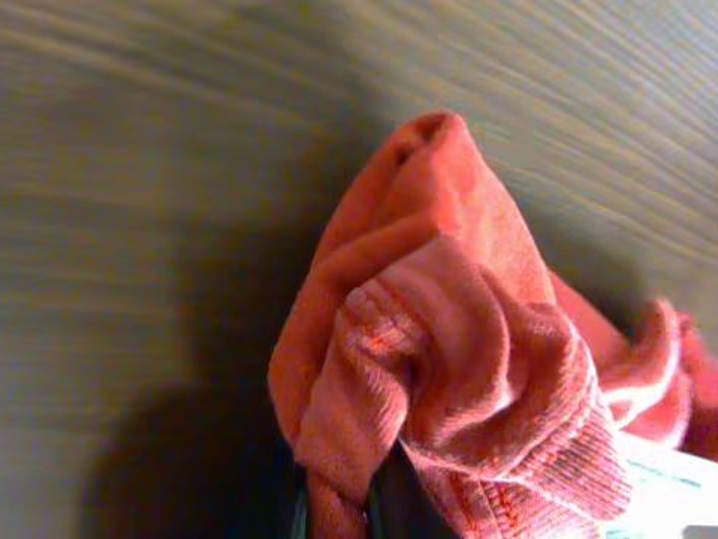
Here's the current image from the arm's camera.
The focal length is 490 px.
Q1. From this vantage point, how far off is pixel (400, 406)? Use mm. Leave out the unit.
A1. 73

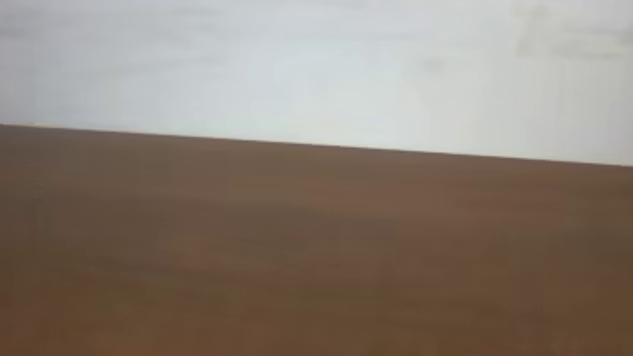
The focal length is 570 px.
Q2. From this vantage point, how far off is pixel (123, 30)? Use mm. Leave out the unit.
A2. 681

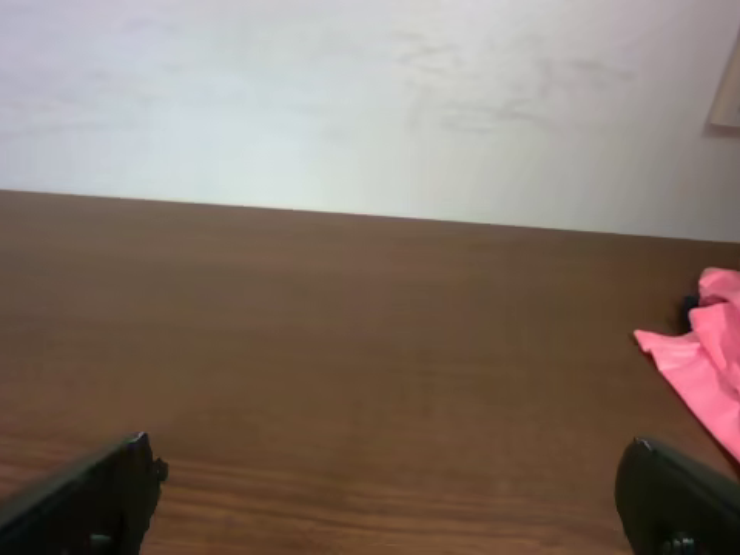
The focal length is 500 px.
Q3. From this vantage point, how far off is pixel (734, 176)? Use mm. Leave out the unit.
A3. 568

